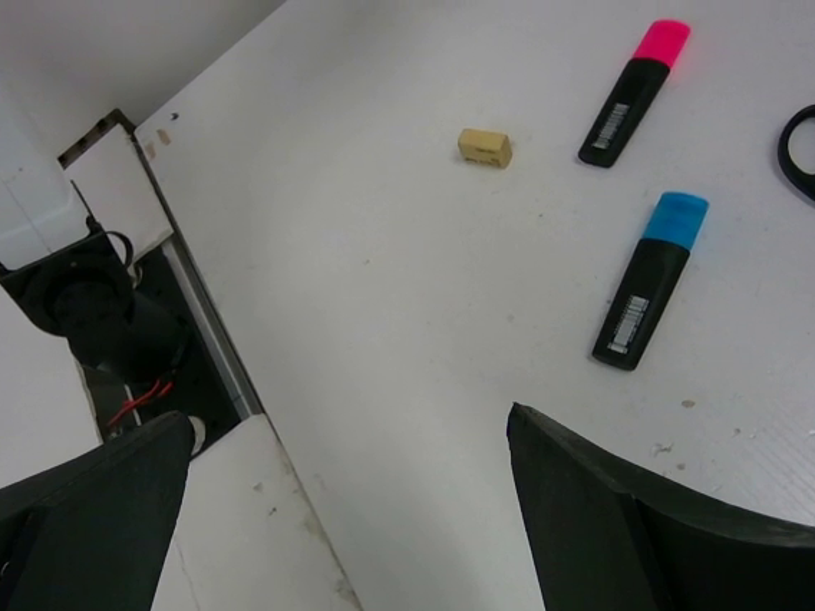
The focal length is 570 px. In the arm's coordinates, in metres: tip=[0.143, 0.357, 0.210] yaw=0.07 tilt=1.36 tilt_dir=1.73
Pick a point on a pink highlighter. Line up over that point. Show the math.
Pink highlighter: pixel (642, 79)
Spot straight below the gripper: (496, 529)
Offset right in the image ≈ 0.127 m
Offset up in the image ≈ 0.257 m
Image right, in the arm's axes = (cos(yaw), sin(yaw)) = (cos(0.07), sin(0.07)) = (0.998, 0.070)
Image up, in the arm's axes = (-sin(yaw), cos(yaw)) = (-0.070, 0.998)
Move = offset right · image right + offset up · image up = 0.127 · (0.998, 0.070) + 0.257 · (-0.070, 0.998) = (0.109, 0.265) m
Target = tip + move = (0.143, 0.357) + (0.109, 0.265) = (0.252, 0.622) m
Distance to move = √(0.109² + 0.265²) = 0.287 m
Lined up before moving (within 0.02 m)? 0.287 ≥ 0.02, so no
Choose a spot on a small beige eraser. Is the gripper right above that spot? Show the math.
Small beige eraser: pixel (482, 147)
Spot straight below the gripper: (496, 529)
Offset right in the image ≈ 0.025 m (as if seen from straight overhead; perspective puts the point's pixel left of the landing spot)
Offset up in the image ≈ 0.238 m
Image right, in the arm's axes = (cos(yaw), sin(yaw)) = (cos(0.07), sin(0.07)) = (0.998, 0.070)
Image up, in the arm's axes = (-sin(yaw), cos(yaw)) = (-0.070, 0.998)
Move = offset right · image right + offset up · image up = 0.025 · (0.998, 0.070) + 0.238 · (-0.070, 0.998) = (0.008, 0.239) m
Target = tip + move = (0.143, 0.357) + (0.008, 0.239) = (0.151, 0.596) m
Distance to move = √(0.008² + 0.239²) = 0.239 m
Lined up (within 0.02 m)? 0.239 ≥ 0.02, so no
